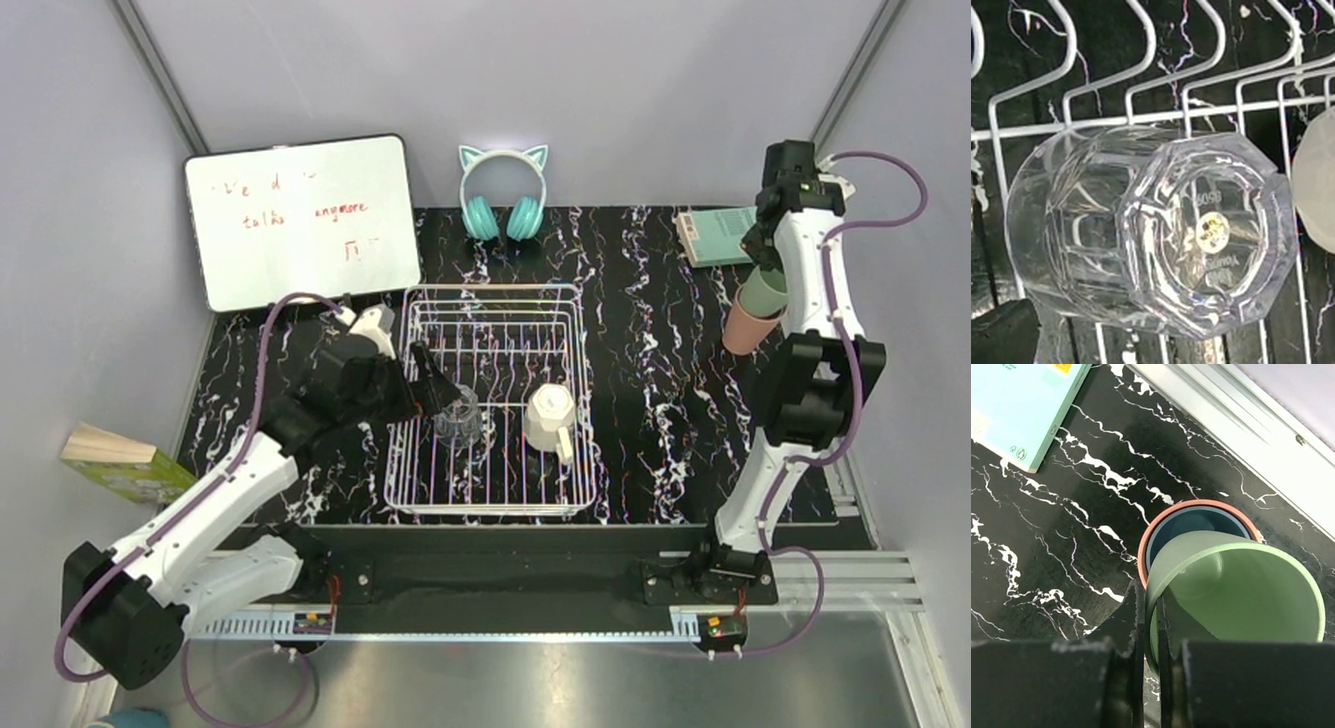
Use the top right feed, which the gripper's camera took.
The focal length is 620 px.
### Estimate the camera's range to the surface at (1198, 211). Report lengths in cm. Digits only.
19.4

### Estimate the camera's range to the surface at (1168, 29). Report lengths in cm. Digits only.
31.8

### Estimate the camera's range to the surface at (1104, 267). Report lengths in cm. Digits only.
19.5

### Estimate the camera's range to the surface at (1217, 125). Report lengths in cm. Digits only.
33.0

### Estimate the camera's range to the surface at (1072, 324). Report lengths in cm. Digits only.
29.3

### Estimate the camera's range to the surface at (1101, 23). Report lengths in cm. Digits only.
30.2

